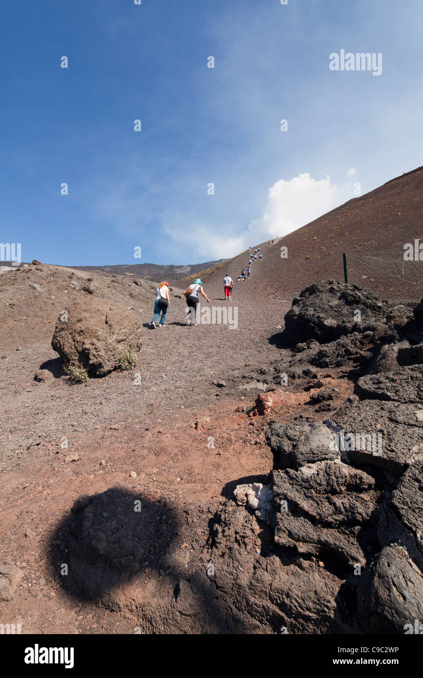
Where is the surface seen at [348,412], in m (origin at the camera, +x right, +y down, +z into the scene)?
(1.20, 0.64, 2.76)

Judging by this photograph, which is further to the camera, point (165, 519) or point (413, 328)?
point (413, 328)

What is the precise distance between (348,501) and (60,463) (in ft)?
11.3

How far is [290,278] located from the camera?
23.3 m

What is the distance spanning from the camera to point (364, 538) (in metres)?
2.04

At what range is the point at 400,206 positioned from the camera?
29.9 m

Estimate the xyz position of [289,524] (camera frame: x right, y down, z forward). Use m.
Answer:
(0.55, 1.30, 2.22)

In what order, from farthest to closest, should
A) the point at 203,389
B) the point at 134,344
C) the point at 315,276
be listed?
the point at 315,276 → the point at 134,344 → the point at 203,389

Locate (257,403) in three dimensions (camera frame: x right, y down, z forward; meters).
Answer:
(0.69, 0.97, 4.77)

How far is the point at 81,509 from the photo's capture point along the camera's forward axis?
3.06m

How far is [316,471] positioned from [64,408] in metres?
4.70

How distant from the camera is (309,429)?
2.82m

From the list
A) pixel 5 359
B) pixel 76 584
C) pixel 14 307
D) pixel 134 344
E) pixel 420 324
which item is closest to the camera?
pixel 76 584

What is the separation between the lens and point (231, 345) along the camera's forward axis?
28.6 ft

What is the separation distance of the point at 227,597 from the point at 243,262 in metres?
42.8

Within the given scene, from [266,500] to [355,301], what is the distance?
6579 millimetres

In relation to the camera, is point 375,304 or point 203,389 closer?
point 203,389

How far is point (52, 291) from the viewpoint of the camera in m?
13.3

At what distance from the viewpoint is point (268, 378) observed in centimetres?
599

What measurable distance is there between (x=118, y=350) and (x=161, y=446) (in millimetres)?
3334

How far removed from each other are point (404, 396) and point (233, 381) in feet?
12.0

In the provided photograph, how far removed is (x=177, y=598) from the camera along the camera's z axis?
2.20 meters

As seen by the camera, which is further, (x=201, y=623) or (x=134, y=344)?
(x=134, y=344)
